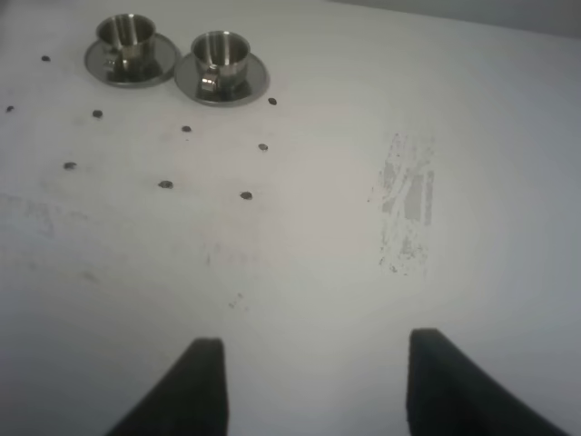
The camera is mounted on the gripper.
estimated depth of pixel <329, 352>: 402 mm
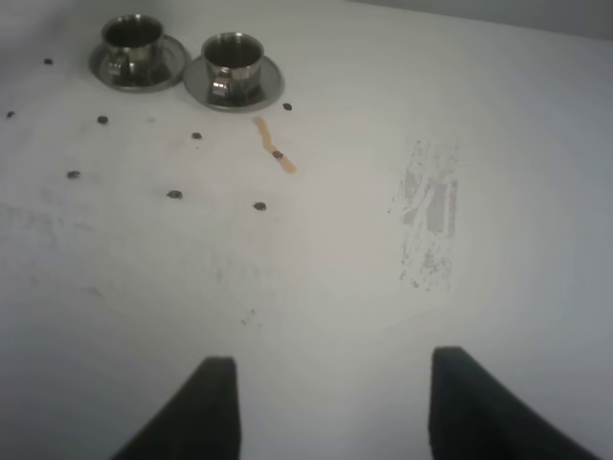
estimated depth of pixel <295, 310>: 430 mm
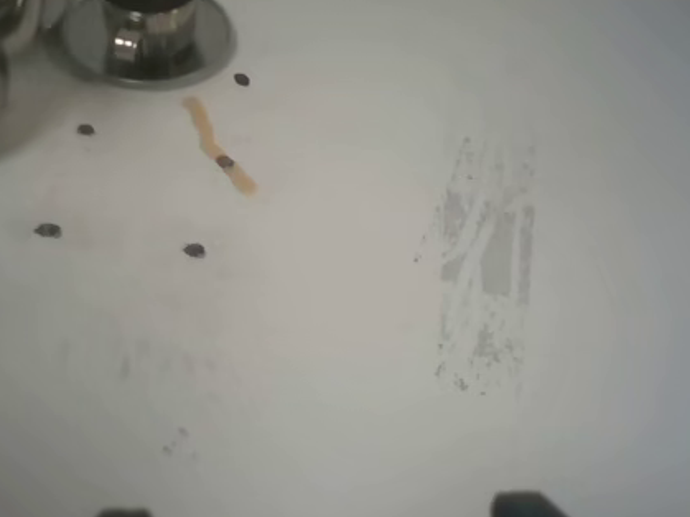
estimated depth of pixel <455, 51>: 618 mm
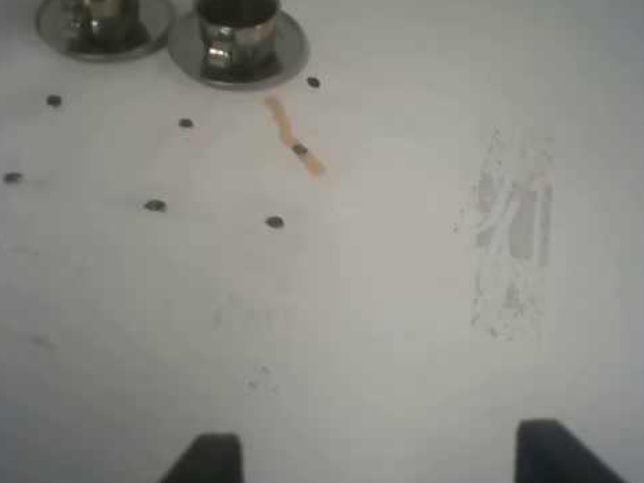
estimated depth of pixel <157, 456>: 393 mm
